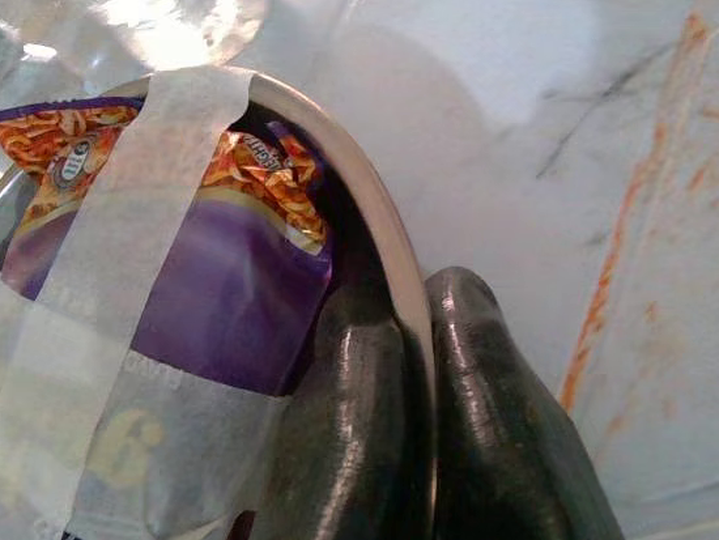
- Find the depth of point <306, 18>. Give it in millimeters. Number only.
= 180
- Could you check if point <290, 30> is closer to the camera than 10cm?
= No
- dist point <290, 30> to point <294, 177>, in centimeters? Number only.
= 10.3
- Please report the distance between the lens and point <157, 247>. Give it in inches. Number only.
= 3.9
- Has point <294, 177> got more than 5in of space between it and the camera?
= No
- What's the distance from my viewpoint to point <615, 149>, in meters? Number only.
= 0.114
